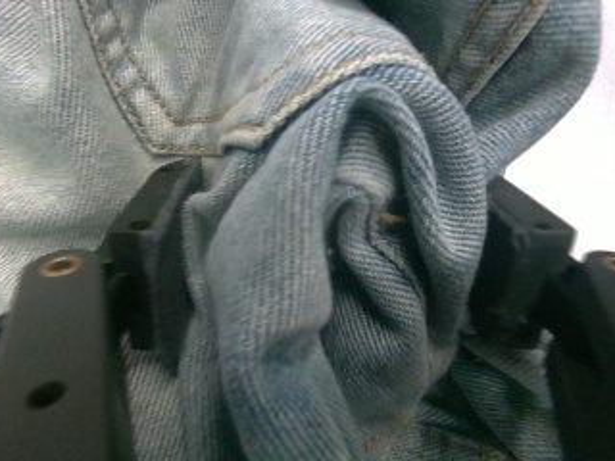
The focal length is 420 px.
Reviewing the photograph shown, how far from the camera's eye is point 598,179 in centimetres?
19.4

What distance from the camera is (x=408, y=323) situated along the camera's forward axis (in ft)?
0.254

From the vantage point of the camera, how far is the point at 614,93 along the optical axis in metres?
0.217

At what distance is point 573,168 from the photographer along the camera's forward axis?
193 mm

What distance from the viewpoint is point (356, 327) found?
0.080m

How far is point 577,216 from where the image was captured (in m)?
0.184

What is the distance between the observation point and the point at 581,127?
20.3cm

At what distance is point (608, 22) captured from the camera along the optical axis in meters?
0.236

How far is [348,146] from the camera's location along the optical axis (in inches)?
2.79
